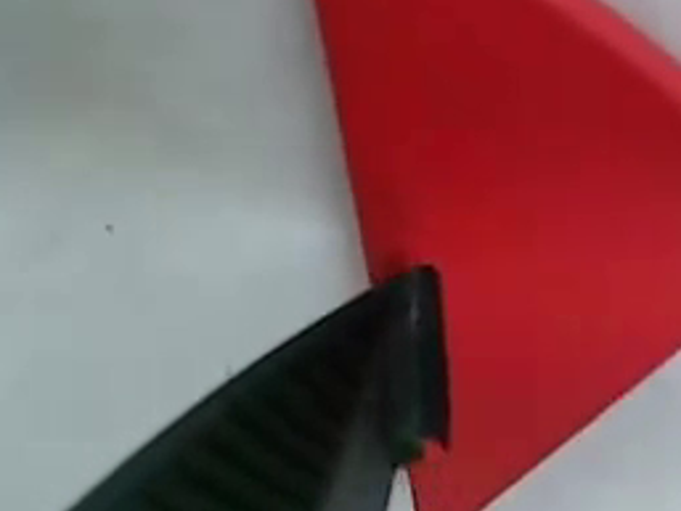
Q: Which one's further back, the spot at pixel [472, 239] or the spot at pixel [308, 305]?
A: the spot at pixel [308, 305]
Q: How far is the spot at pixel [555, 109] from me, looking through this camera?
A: 111 millimeters
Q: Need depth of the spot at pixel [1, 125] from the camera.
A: 136 millimeters
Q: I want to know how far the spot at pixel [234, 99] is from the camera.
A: 128 millimeters
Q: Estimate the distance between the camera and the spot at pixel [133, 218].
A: 140 millimeters
